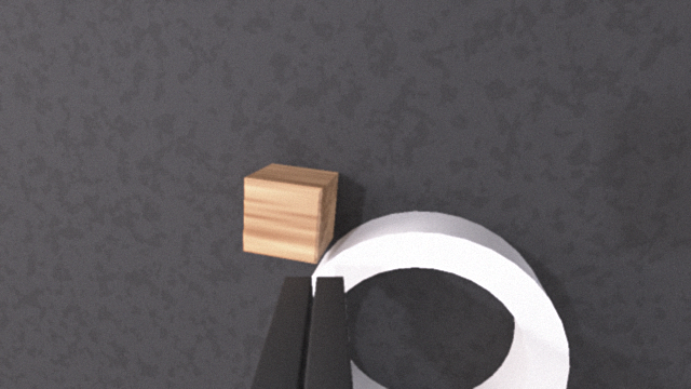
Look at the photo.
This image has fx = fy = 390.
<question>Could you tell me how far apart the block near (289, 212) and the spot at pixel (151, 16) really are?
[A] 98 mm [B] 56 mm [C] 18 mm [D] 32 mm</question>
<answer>[A] 98 mm</answer>
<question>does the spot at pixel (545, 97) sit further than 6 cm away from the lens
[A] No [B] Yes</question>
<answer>[B] Yes</answer>
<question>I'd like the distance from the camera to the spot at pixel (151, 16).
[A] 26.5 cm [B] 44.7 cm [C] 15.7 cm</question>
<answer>[C] 15.7 cm</answer>
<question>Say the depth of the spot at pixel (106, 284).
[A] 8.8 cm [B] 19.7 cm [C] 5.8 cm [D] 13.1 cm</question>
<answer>[B] 19.7 cm</answer>
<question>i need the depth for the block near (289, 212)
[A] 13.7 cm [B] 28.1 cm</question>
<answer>[A] 13.7 cm</answer>
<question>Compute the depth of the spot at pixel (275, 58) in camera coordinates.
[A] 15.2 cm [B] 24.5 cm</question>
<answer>[A] 15.2 cm</answer>
